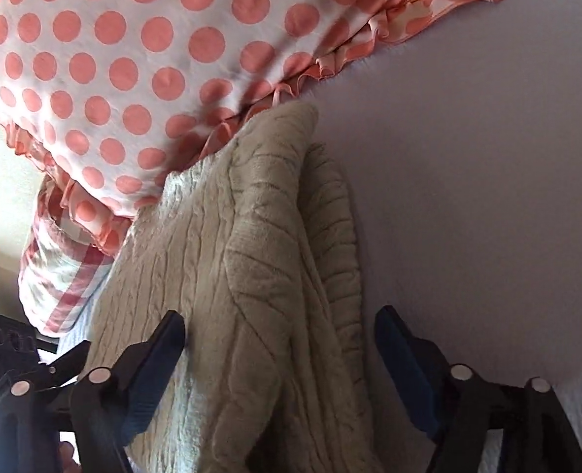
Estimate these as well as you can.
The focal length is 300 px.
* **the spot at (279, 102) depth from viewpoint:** 23.4cm
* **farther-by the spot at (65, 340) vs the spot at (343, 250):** 38.3cm
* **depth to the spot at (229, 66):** 20.1cm
